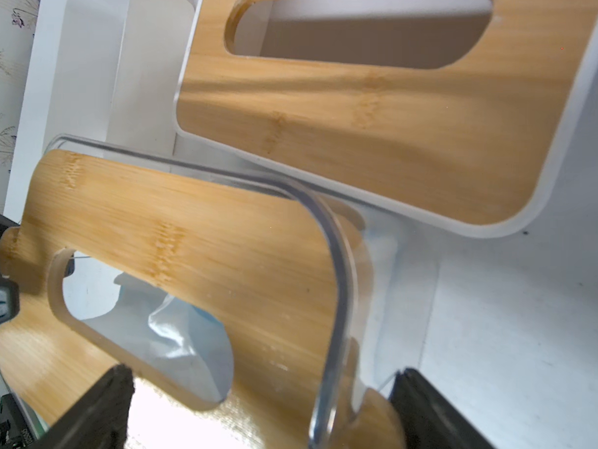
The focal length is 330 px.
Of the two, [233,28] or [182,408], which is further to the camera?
[233,28]

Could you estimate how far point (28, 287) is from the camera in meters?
0.137

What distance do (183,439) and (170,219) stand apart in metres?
0.063

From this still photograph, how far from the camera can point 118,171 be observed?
119 millimetres

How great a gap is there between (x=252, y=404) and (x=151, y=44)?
242 mm

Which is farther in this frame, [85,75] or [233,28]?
[85,75]

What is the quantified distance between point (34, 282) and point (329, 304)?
0.136 metres

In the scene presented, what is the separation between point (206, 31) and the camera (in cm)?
17.2

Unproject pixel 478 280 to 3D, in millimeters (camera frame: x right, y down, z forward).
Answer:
(76, 21, 157)

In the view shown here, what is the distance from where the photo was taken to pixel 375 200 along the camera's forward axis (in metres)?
0.124

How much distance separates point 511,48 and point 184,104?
5.85 inches

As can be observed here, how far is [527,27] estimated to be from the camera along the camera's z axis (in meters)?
0.101

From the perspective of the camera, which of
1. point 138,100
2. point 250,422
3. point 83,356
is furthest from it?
point 138,100

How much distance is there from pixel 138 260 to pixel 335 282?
0.071 m

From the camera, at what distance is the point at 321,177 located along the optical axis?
0.134m

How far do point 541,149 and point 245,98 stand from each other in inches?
4.45

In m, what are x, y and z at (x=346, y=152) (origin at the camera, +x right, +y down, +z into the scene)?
(0.017, -0.026, 0.129)

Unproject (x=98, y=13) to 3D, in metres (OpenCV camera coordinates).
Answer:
(-0.200, -0.197, 0.291)

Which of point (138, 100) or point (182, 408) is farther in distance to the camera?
point (138, 100)

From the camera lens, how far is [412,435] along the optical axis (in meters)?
0.091

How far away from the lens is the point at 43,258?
0.135 meters

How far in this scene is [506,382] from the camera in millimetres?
152

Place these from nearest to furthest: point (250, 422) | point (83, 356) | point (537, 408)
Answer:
1. point (250, 422)
2. point (83, 356)
3. point (537, 408)
